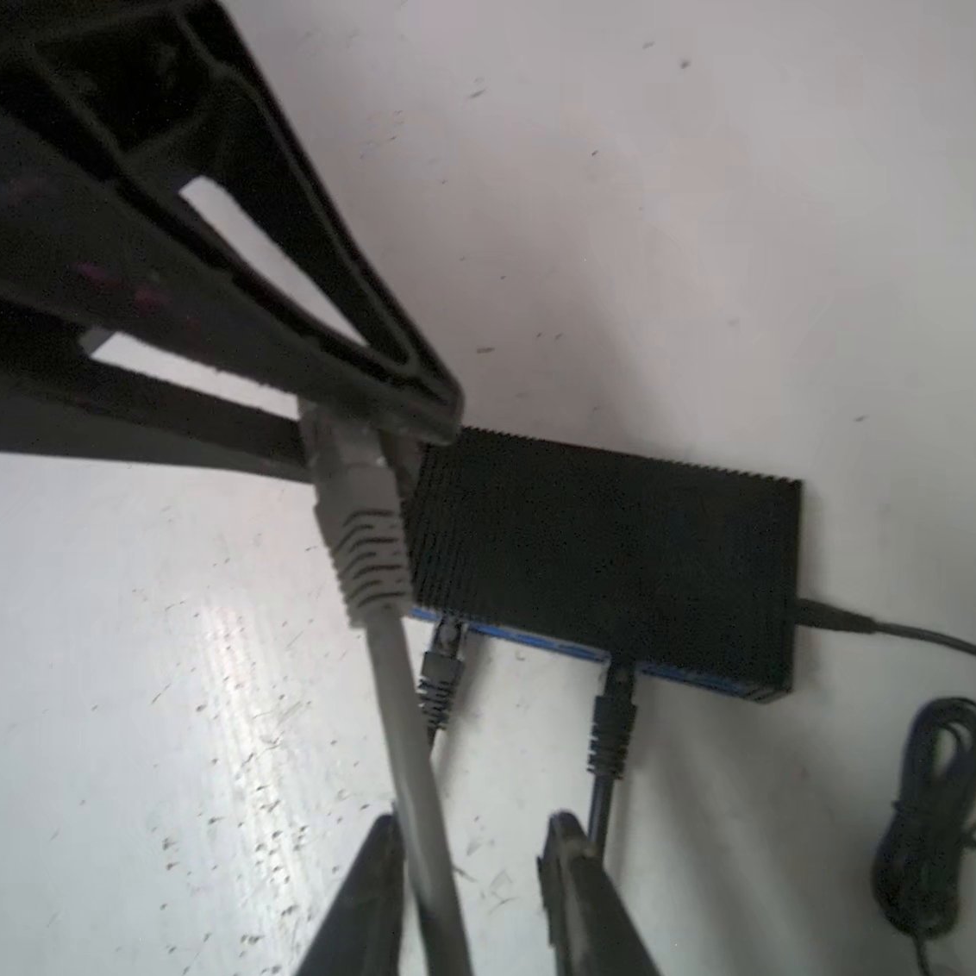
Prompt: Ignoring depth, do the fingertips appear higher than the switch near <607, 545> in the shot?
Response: No.

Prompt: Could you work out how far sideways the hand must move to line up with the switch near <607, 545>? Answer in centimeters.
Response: 4.6 cm to the right.

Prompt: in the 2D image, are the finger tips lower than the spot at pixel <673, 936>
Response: No.

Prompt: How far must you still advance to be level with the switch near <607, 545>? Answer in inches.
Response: 4.1 in.

